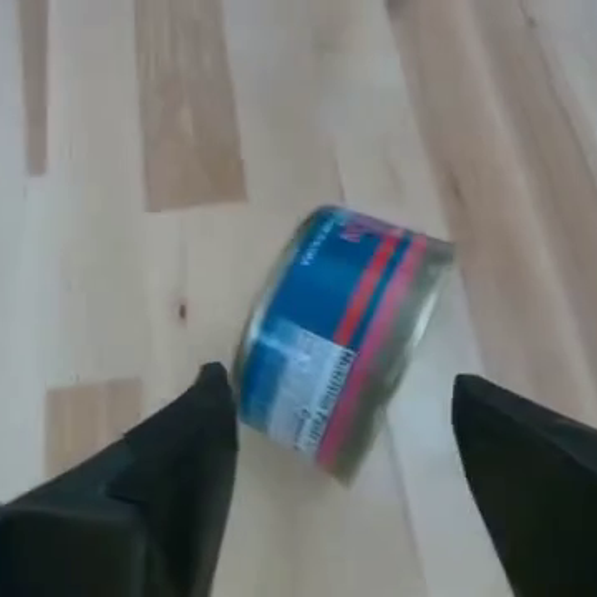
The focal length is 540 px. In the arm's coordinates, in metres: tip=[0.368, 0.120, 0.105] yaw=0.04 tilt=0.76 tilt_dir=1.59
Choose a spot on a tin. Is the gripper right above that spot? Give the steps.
Tin: pixel (335, 325)
Spot straight below the gripper: (339, 429)
Offset right in the picture: about -0.002 m
Offset up in the picture: about 0.025 m
Picture right, in the arm's axes = (cos(yaw), sin(yaw)) = (cos(0.04), sin(0.04)) = (0.999, 0.040)
Picture up, in the arm's axes = (-sin(yaw), cos(yaw)) = (-0.040, 0.999)
Move = offset right * picture right + offset up * picture up = -0.002 * (0.999, 0.040) + 0.025 * (-0.040, 0.999) = (-0.003, 0.025) m
New position = tip + move = (0.368, 0.120) + (-0.003, 0.025) = (0.365, 0.145) m
Length of the move = sqrt((-0.003)^2 + 0.025^2) = 0.025 m
Lined up (within 0.02 m)? 0.025 >= 0.02, so no
